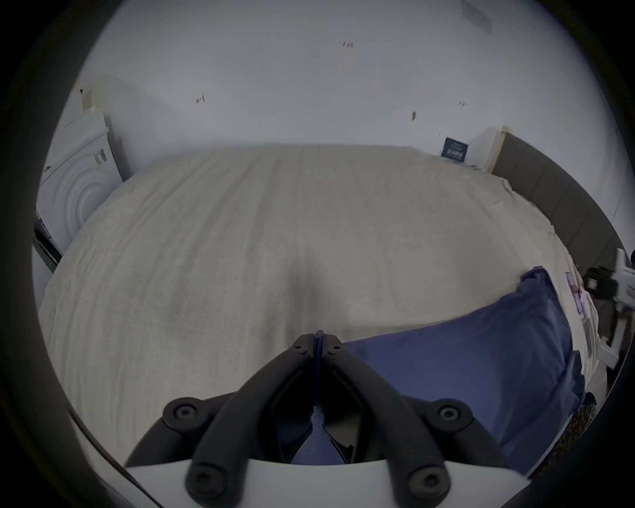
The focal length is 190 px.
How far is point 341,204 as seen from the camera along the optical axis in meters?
0.36

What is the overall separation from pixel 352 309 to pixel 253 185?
359 mm

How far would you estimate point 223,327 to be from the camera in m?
0.19

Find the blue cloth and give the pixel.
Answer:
(319, 353)

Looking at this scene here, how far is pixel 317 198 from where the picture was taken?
37.1 centimetres

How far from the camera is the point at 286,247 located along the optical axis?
0.28 metres

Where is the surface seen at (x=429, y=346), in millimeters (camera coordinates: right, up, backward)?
(129, -106, -175)

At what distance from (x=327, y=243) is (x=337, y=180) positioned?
0.744 feet

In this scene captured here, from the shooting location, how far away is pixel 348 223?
1.045 ft

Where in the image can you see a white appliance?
(76,192)

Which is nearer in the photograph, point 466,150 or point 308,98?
point 308,98

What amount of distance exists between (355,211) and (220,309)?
0.917 feet

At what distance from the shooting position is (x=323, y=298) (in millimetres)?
224

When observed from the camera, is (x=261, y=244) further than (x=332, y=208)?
No

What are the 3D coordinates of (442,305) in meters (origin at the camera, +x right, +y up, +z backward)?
(0.173, -0.070, -0.219)

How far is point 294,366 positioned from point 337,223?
267mm

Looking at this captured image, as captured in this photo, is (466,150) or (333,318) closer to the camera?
(333,318)

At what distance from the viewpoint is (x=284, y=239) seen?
28.7 cm

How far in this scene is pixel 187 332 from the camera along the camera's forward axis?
0.594ft
